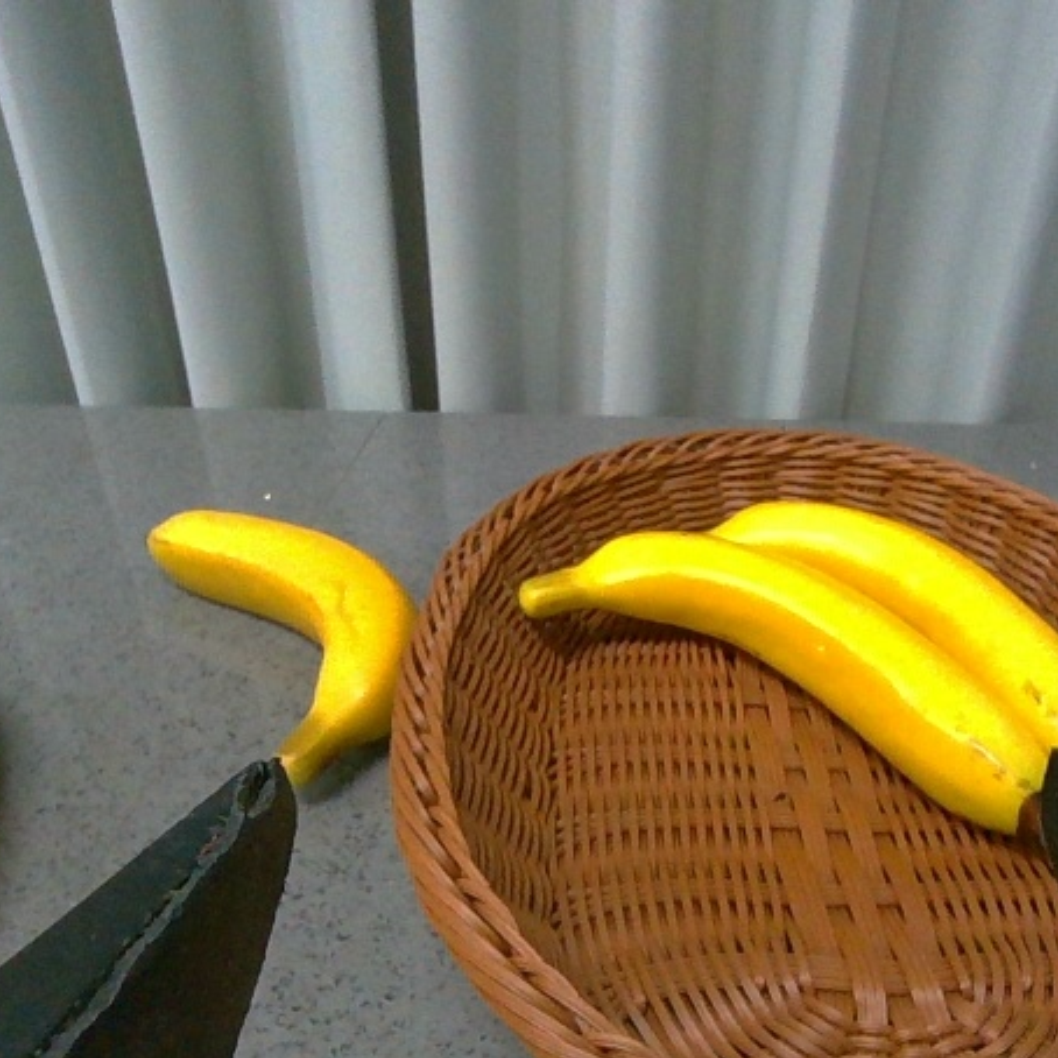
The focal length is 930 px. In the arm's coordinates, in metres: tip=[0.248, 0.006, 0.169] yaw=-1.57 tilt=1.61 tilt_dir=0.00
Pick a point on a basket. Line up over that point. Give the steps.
Basket: pixel (716, 914)
Where the gripper would land: below the image
Error right in the image ≈ 0.033 m
Error up in the image ≈ 0.111 m
Image right, in the arm's axes = (cos(yaw), sin(yaw)) = (cos(-1.57), sin(-1.57)) = (0.001, -1.000)
Image up, in the arm's axes = (-sin(yaw), cos(yaw)) = (1.000, 0.001)
Move = error right × image right + error up × image up = 0.033 × (0.001, -1.000) + 0.111 × (1.000, 0.001) = (0.111, -0.033) m
Goal = tip + move = (0.248, 0.006) + (0.111, -0.033) = (0.359, -0.027) m
Distance to move = √(0.111² + (-0.033)²) = 0.116 m
Lined up already (within 0.02 m)? 0.116 ≥ 0.02, so no
